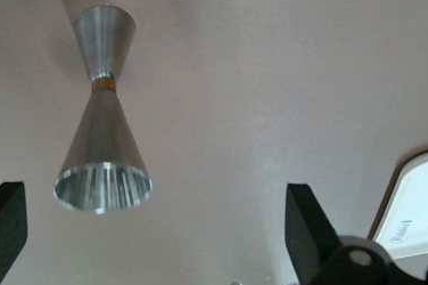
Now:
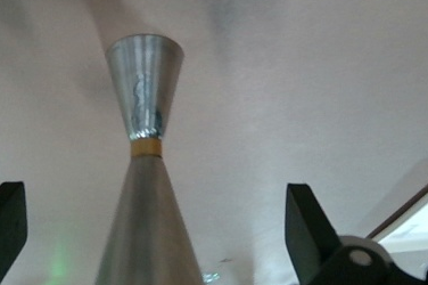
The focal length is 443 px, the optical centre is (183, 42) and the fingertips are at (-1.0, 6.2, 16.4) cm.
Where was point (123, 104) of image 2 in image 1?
[85, 58]
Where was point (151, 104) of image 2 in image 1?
[108, 55]
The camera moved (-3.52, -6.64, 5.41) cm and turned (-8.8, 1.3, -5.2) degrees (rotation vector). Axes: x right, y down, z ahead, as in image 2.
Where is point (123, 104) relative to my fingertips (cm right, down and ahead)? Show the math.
Same point in image 1: (85, 58)
Lens distortion: small
Corrected for the turn = (85, 58) rotated by (8.8, -1.3, 5.2) degrees = (76, -20)
Shift in y = -20 - 104 = -124 px
Pixels from centre = -20 - 42 = -62 px
Depth = (focal length · move down - pixels from centre · move ahead) / shift = (443 · (-6.64) - (-62) · 5.41) / (-124) = (-2941.52 - (-335.42)) / (-124) = -2606.1 / (-124) = 21.0 cm
Right of the camera = (x - centre x) · depth / focal length = (123 - 183) · 21.0 / 443 = -2.8 cm
Down from the camera = (y - centre y) · depth / focal length = (104 - 42) · 21.0 / 443 = 2.9 cm
Offset = (right, down, depth) - fingertips = (-2.8, 2.9, 21.0) - (-1.0, 6.2, 16.4) = (-1.8, -3.3, 4.6) cm
If I closed now, would that point be between the fingertips? no
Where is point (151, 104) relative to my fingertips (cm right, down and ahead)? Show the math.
Same point in image 1: (108, 55)
Lens distortion: small
Corrected for the turn = (108, 55) rotated by (8.8, -1.3, 5.2) degrees = (99, -21)
Shift in y = -21 - 104 = -125 px
Pixels from centre = -21 - 42 = -63 px
Depth = (focal length · move down - pixels from centre · move ahead) / shift = (443 · (-6.64) - (-63) · 5.41) / (-125) = (-2941.52 - (-340.83)) / (-125) = -2600.69 / (-125) = 20.8 cm
Right of the camera = (x - centre x) · depth / focal length = (151 - 183) · 20.8 / 443 = -1.5 cm
Down from the camera = (y - centre y) · depth / focal length = (104 - 42) · 20.8 / 443 = 2.9 cm
Offset = (right, down, depth) - fingertips = (-1.5, 2.9, 20.8) - (-1.0, 6.2, 16.4) = (-0.5, -3.3, 4.4) cm
If I closed now, would that point be between the fingertips? no
